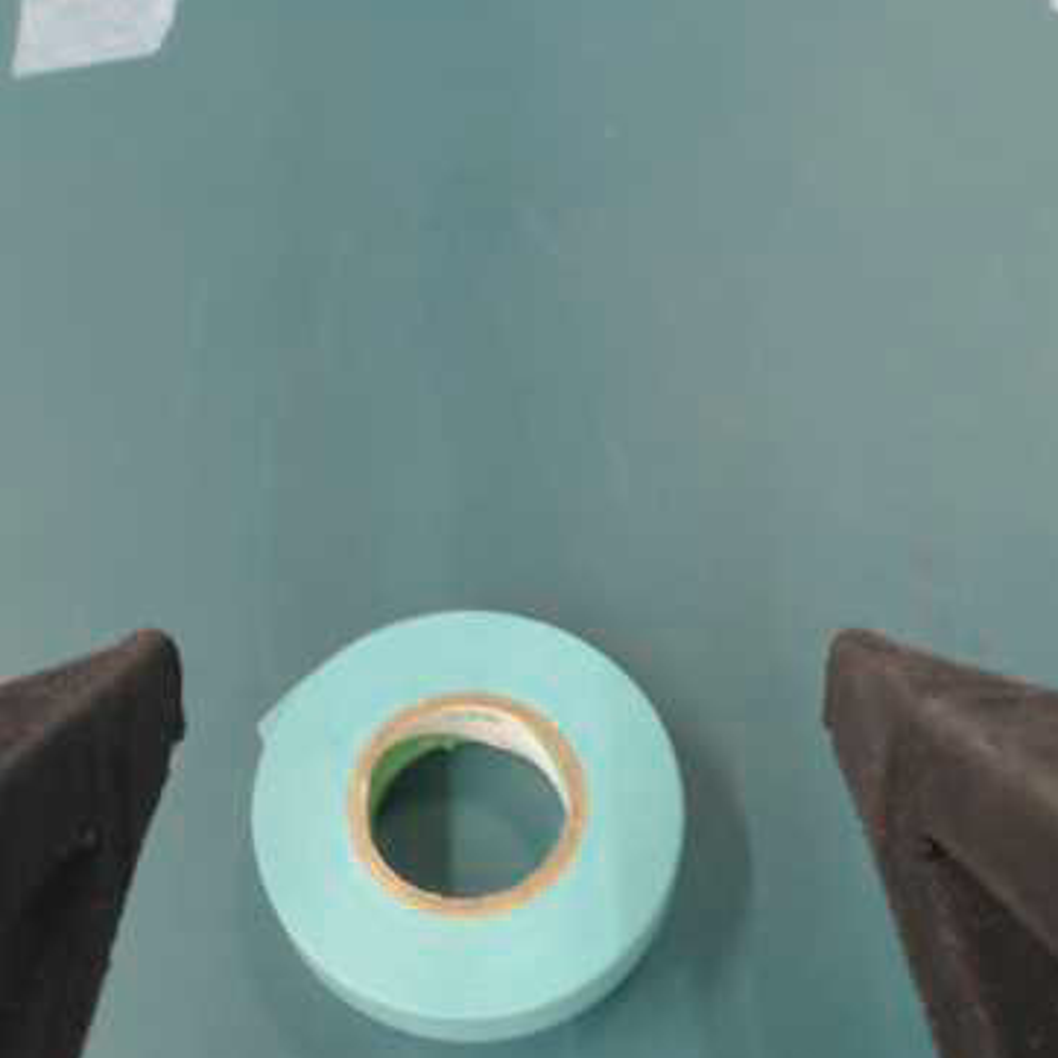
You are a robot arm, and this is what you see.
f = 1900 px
required jaw opening for the tape seen at (x=507, y=963) (mm): 53
the tape seen at (x=507, y=963) distance to camera (mm): 225
